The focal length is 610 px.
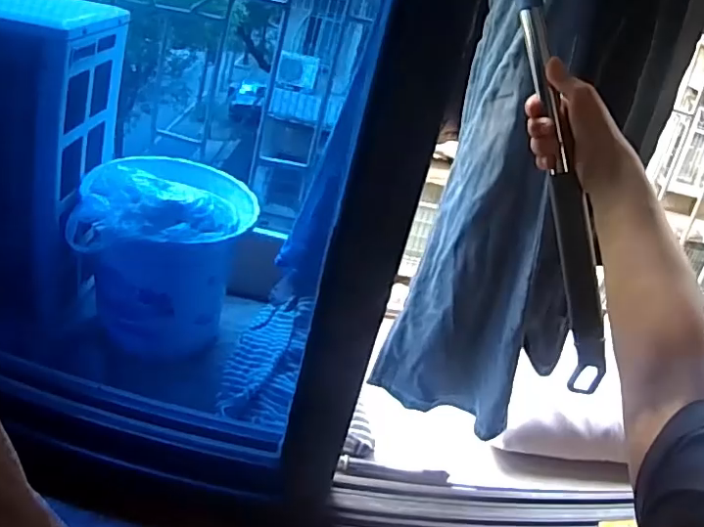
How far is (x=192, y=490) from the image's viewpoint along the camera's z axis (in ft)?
2.307

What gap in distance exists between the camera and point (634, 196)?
0.434 m

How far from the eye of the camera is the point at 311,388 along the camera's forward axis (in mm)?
632

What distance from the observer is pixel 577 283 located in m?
0.518

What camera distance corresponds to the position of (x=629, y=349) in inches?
14.90

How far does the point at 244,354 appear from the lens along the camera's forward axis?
1.004 m

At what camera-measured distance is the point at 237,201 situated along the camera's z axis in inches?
37.99

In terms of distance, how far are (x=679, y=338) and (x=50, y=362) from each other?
2.995ft

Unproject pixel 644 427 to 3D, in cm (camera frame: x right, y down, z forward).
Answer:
(18.0, 11.0, 34.1)

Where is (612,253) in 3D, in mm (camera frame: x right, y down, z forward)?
(200, -4, 437)

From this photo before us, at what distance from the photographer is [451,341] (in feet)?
2.684

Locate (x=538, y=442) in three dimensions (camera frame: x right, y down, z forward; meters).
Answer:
(0.287, 0.293, 0.902)

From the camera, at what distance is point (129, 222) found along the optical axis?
797 mm
